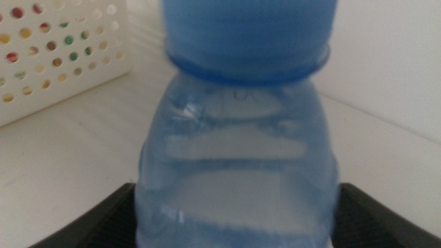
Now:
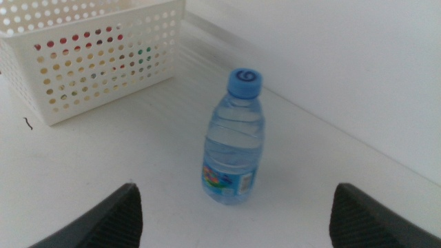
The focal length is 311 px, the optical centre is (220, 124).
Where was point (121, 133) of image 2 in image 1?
[9, 186]
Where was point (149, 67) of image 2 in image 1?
[73, 55]
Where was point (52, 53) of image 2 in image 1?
out of view
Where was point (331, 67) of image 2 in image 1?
[418, 18]
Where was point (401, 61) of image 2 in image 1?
out of view
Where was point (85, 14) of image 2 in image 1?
out of view
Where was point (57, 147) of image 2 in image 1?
out of view
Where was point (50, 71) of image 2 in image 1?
out of view
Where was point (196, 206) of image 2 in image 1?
out of view
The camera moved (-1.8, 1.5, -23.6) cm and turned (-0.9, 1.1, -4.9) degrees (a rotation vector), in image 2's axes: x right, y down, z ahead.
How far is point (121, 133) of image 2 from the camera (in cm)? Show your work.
Match in image 1: (9, 186)
Lens distortion: small
Without the rotation = (9, 186) rotated by (0.9, -1.1, 4.9) degrees = (-4, 163)
Shift in x = -4 − 121 = -125 px
Pixels from centre = -4 − 220 = -224 px
Depth = (focal length × move right − pixels from centre × move ahead) / shift = (311 × (-1.8) − (-224) × (-23.6)) / (-125) = (-559.8 − 5286.4) / (-125) = -5846.2 / (-125) = 46.8 cm
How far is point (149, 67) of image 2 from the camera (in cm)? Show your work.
Match in image 1: (73, 55)
Lens distortion: small
Without the rotation = (73, 55) rotated by (0.9, -1.1, 4.9) degrees = (72, 36)
Shift in x = 72 − 149 = -77 px
Pixels from centre = 72 − 220 = -148 px
Depth = (focal length × move right − pixels from centre × move ahead) / shift = (311 × (-1.8) − (-148) × (-23.6)) / (-77) = (-559.8 − 3492.8) / (-77) = -4052.6 / (-77) = 52.6 cm
